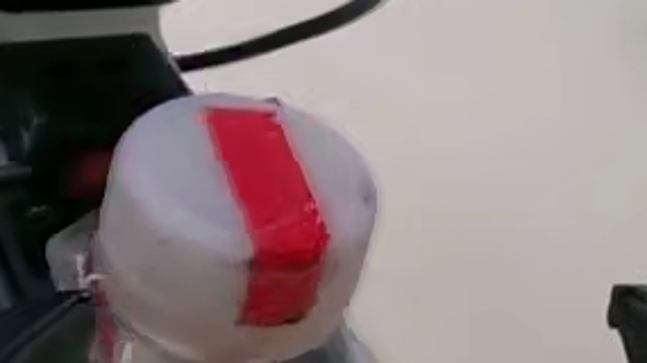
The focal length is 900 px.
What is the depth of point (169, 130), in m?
0.139
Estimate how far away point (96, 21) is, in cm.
18.4
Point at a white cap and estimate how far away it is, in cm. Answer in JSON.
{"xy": [239, 212], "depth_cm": 12.7}
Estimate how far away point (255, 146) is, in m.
0.138
